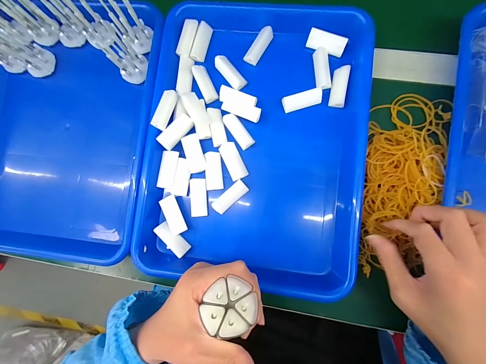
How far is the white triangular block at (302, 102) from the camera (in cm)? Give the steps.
Endpoints: (282, 105), (322, 94)
Actual size ≈ 5.1 cm
Size in pixels = √((322 − 282)² + (105 − 94)²) = 41 px
Focal length ≈ 230 px
Depth = focal length × actual size ÷ size in pixels = 230 × 5.1 ÷ 41 = 28.6 cm
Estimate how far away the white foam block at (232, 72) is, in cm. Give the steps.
Endpoints: (216, 56), (242, 88)
Actual size ≈ 5.1 cm
Size in pixels = √((242 − 216)² + (88 − 56)²) = 41 px
Depth = focal length × actual size ÷ size in pixels = 230 × 5.1 ÷ 41 = 28.6 cm
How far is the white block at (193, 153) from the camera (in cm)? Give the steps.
Endpoints: (188, 134), (199, 172)
Actual size ≈ 4.8 cm
Size in pixels = √((199 − 188)² + (172 − 134)²) = 40 px
Depth = focal length × actual size ÷ size in pixels = 230 × 4.8 ÷ 40 = 27.6 cm
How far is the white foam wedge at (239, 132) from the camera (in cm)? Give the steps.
Endpoints: (226, 114), (249, 147)
Actual size ≈ 4.9 cm
Size in pixels = √((249 − 226)² + (147 − 114)²) = 40 px
Depth = focal length × actual size ÷ size in pixels = 230 × 4.9 ÷ 40 = 28.2 cm
